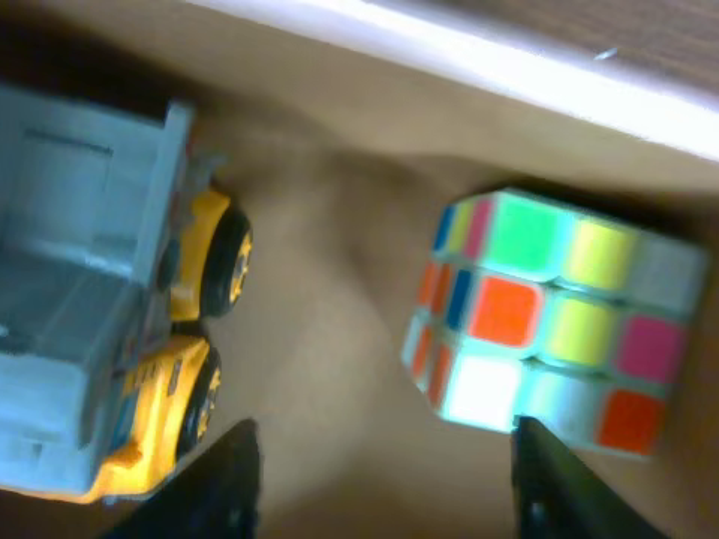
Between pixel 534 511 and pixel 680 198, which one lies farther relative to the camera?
pixel 680 198

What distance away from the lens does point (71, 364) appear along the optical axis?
8.8 centimetres

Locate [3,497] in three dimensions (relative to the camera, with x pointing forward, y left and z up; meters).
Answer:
(0.165, 0.119, -0.076)

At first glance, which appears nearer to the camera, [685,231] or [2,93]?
[2,93]

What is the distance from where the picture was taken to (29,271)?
9.8 centimetres

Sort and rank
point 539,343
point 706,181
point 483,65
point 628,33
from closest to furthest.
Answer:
point 483,65, point 706,181, point 539,343, point 628,33

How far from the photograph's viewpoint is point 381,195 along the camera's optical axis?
0.169 m

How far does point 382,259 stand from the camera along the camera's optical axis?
0.558ft

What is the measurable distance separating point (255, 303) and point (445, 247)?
0.222ft

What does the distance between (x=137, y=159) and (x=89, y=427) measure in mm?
54

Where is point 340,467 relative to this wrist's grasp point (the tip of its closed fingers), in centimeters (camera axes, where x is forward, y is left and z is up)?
(7.9, 0.9, -3.7)

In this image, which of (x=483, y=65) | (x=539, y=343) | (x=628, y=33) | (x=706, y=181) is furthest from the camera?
(x=628, y=33)

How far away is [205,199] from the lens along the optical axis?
0.432 ft

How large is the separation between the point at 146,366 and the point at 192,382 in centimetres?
2.2

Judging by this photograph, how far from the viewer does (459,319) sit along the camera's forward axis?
0.385ft

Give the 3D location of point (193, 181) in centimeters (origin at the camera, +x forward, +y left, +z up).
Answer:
(12.3, 4.1, 2.2)

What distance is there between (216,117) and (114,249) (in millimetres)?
72

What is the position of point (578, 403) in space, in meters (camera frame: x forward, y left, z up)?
(0.117, -0.054, -0.033)

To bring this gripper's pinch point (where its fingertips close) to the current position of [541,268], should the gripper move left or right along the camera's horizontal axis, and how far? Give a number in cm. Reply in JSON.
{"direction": "right", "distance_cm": 4.1}

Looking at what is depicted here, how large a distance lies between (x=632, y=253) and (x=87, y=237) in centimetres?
12.4

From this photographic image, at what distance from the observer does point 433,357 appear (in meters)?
0.131

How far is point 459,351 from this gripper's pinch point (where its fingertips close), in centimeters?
3.3

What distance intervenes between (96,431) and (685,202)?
14.1cm

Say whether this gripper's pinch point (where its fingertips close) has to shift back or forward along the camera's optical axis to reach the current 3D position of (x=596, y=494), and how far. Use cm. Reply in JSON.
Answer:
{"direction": "back", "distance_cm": 3.0}

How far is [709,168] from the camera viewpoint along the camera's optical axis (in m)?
0.087

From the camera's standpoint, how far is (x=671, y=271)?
0.117m
